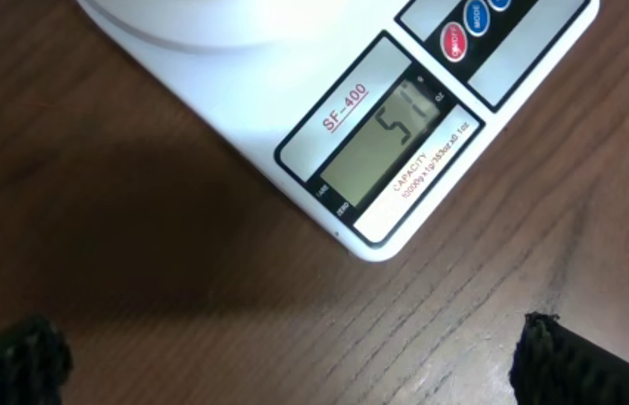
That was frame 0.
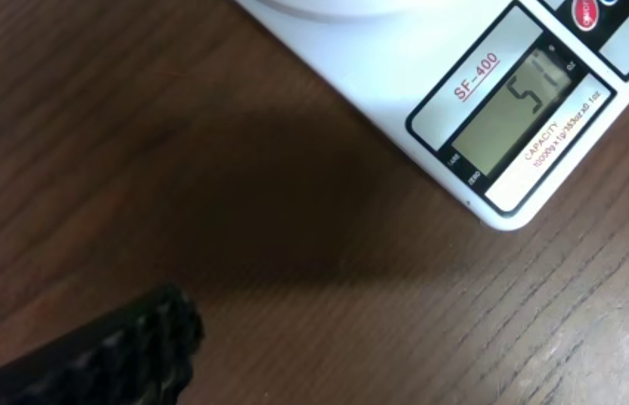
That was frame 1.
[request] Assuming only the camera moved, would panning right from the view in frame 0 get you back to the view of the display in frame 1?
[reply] no
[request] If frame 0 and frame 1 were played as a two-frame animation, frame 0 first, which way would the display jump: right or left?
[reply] right
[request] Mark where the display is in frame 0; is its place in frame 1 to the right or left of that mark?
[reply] right
